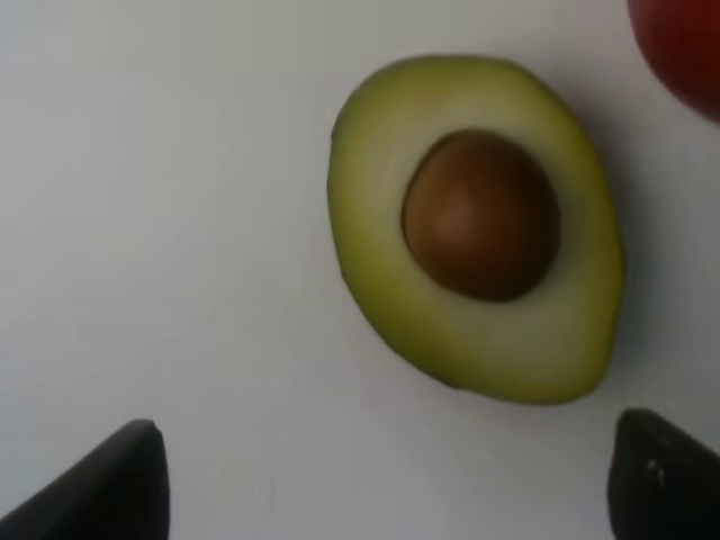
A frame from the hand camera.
If a crop box centered on the red apple seen at column 676, row 30 were slid until it was centered on the halved avocado seen at column 476, row 231, would it slide right or left?
left
If you cut the photo vertically between the red apple seen at column 676, row 30 and the halved avocado seen at column 476, row 231, would the halved avocado seen at column 476, row 231 be on the right-hand piece?
no
